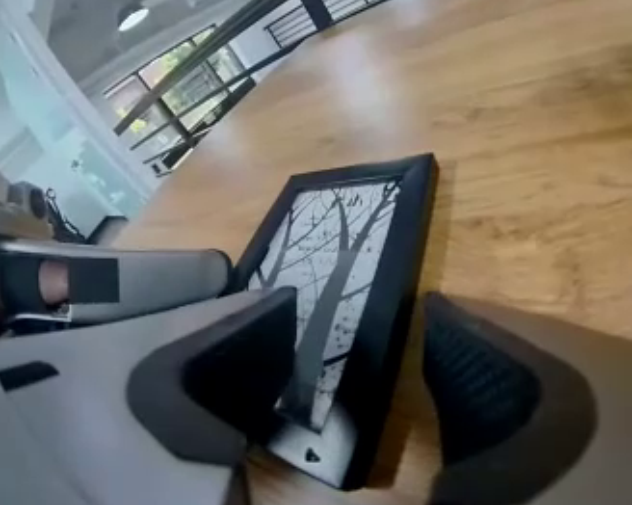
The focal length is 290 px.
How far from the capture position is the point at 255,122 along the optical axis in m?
0.411

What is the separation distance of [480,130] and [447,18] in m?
0.277

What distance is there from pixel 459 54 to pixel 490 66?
0.052 meters

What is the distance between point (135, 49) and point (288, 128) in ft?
17.728

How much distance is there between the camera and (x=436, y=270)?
12.5 cm

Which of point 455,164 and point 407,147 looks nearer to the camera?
point 455,164

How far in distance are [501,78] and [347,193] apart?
0.147 metres

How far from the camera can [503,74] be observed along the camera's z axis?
15.9 centimetres

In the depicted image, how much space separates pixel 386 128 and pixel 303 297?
147mm

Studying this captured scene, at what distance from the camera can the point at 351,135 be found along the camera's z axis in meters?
0.230

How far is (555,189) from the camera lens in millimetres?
104

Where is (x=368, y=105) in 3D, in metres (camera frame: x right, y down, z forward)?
(0.049, -0.137, 0.245)

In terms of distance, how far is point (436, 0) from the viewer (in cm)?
34.9

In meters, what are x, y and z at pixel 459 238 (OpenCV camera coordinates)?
(0.065, -0.004, 0.125)

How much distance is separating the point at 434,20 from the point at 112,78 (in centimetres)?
533.7

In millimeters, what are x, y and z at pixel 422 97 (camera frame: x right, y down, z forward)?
(87, -123, 202)

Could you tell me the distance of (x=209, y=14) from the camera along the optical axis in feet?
13.955

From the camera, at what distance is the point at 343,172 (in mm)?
181

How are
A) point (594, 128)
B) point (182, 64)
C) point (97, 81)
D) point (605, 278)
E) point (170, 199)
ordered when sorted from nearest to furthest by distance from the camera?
point (605, 278), point (594, 128), point (170, 199), point (182, 64), point (97, 81)

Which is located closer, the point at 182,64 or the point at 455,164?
the point at 455,164

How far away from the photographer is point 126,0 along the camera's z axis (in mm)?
2876

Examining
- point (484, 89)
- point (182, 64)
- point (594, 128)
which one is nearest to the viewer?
point (594, 128)

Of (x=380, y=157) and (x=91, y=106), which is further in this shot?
(x=91, y=106)
